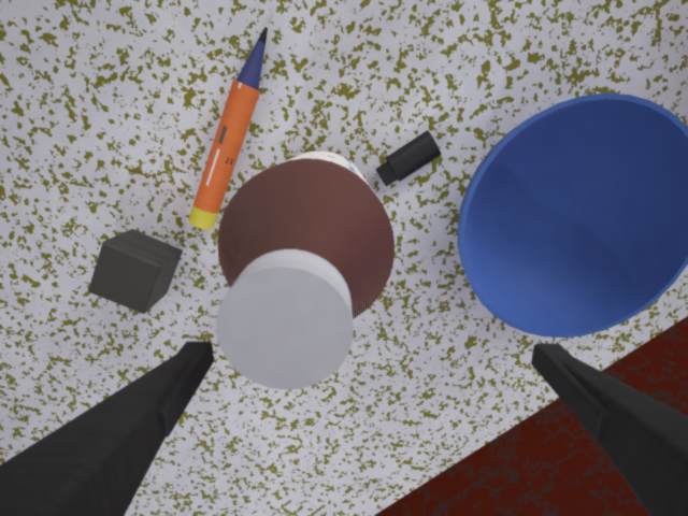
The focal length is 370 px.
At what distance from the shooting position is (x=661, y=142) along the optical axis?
22.3 centimetres

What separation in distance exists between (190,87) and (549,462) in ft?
2.516

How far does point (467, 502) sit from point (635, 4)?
2.513 feet

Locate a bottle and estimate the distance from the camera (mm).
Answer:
[296, 289], 79 mm

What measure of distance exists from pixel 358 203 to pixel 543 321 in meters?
0.196

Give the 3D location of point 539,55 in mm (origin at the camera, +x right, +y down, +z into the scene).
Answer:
(130, -135, 248)

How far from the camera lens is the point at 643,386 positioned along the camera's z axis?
0.639 metres

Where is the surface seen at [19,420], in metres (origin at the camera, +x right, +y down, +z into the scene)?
(-0.284, 0.143, 0.328)

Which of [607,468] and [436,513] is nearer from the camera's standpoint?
[607,468]

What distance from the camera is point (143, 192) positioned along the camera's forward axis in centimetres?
27.1

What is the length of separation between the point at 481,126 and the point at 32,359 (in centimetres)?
39.8

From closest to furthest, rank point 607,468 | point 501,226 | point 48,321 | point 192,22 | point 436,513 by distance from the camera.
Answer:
1. point 192,22
2. point 501,226
3. point 48,321
4. point 607,468
5. point 436,513

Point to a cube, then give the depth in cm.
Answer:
(134, 270), 24.7 cm

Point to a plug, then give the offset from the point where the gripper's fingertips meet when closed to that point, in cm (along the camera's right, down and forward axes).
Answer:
(409,158), offset (3.5, -10.0, 12.8)

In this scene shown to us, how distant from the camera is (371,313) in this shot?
11.92 inches

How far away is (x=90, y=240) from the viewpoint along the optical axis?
281 millimetres

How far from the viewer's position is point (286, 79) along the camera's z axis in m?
0.250

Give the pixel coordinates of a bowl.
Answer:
(578, 216)

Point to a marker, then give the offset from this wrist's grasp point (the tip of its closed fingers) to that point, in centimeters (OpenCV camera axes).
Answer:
(229, 139), offset (-8.4, -11.0, 11.7)

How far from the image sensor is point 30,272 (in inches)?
11.31

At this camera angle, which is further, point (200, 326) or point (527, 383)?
point (527, 383)

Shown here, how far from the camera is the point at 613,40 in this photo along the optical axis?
0.808 ft
